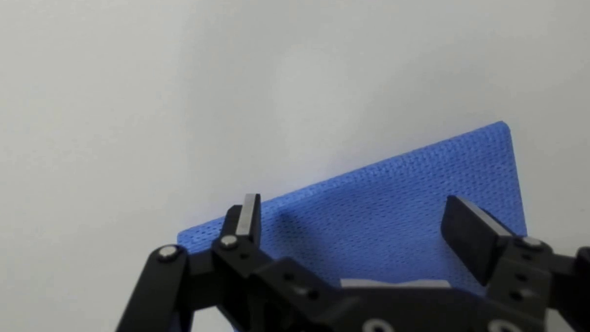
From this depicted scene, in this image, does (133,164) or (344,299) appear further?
(133,164)

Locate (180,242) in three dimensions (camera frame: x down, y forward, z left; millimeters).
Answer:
(44, 206, 66)

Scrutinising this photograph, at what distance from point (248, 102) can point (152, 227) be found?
0.10 meters

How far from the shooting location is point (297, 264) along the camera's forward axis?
0.10 metres

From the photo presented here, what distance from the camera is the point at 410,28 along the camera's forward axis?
7.10 inches

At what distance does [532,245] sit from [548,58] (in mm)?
122

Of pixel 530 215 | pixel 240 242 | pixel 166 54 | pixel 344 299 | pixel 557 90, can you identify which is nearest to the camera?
pixel 344 299

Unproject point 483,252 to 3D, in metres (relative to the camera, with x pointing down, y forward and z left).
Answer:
(0.032, 0.135, -0.070)

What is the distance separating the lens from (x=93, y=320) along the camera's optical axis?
23.5cm

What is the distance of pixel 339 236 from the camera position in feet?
0.68

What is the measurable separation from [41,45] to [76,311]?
0.542 ft

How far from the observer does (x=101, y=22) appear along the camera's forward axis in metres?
0.17

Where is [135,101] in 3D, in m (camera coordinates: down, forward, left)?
(-0.033, 0.183, 0.082)

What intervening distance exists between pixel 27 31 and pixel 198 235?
0.13 metres

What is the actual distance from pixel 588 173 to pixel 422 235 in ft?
0.36

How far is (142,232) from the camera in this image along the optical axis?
21.2 cm

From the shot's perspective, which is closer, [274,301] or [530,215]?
[274,301]

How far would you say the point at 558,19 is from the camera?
0.606ft

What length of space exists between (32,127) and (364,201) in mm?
179

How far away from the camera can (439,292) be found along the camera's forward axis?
0.10 meters

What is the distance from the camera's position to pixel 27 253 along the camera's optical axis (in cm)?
21.1

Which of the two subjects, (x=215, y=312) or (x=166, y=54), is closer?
(x=166, y=54)

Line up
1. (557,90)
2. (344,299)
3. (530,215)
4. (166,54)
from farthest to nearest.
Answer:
(530,215), (557,90), (166,54), (344,299)
